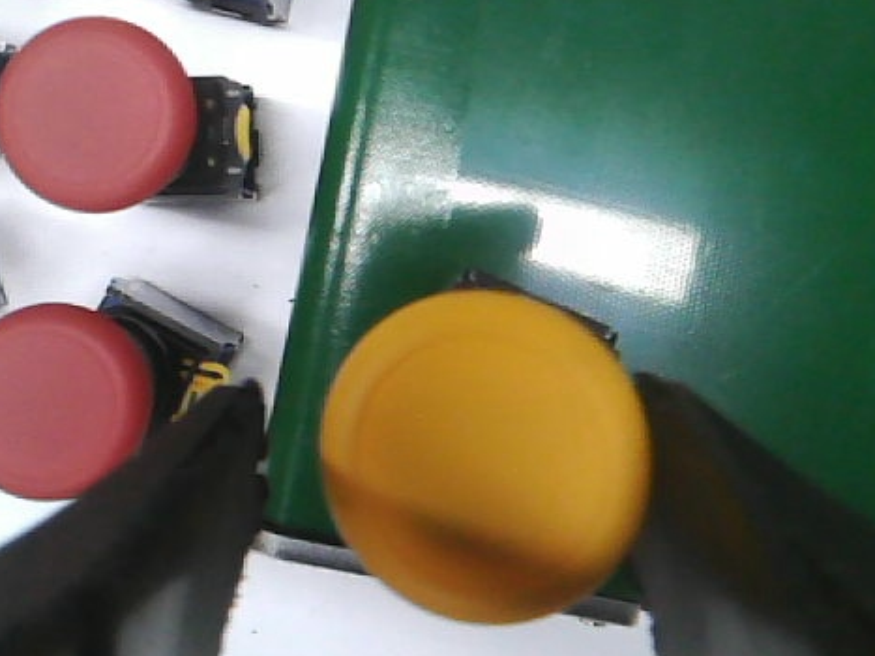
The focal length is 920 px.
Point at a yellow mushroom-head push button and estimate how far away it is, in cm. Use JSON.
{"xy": [484, 452], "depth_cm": 10.3}
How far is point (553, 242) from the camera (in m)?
0.181
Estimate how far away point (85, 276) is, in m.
0.254
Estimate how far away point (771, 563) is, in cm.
8.3
